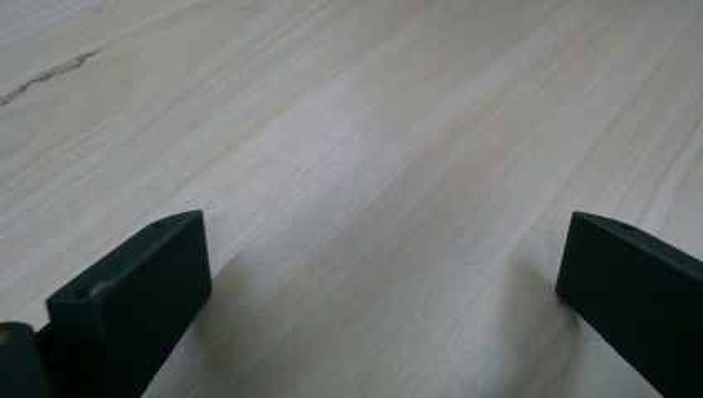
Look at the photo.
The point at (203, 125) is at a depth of 12.2 centimeters.
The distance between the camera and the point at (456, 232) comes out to 10.6 centimeters.
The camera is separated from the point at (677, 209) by 10.9 centimeters.
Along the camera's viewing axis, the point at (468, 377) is 8.9 centimeters out.
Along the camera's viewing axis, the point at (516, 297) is 9.7 centimeters out.
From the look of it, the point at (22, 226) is 10.5 centimeters from the camera.
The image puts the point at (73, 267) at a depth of 10.0 centimeters.
